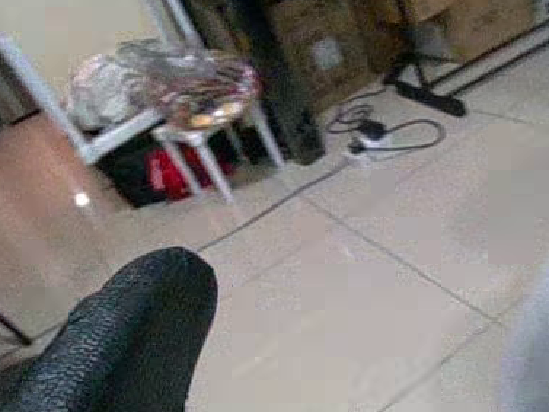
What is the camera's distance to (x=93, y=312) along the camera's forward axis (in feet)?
0.250

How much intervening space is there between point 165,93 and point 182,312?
5.572 ft

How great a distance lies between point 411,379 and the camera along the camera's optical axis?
0.994 meters

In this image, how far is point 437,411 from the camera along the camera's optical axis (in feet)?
3.007

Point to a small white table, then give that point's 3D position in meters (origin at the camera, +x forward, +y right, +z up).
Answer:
(195,131), at (1.722, -0.216, 0.207)

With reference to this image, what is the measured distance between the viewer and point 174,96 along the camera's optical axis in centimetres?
170.4

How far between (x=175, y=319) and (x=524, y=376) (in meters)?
0.747

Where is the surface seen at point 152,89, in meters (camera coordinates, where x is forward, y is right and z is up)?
(1.763, -0.341, 0.329)

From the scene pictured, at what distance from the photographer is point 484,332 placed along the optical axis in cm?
100.5

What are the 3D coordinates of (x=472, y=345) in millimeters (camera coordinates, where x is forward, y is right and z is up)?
(995, 347, -246)

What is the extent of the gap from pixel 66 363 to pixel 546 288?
2.351 ft

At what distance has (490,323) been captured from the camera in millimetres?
1017

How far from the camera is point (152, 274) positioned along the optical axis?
0.086m

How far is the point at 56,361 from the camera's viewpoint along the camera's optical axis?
6.8 cm
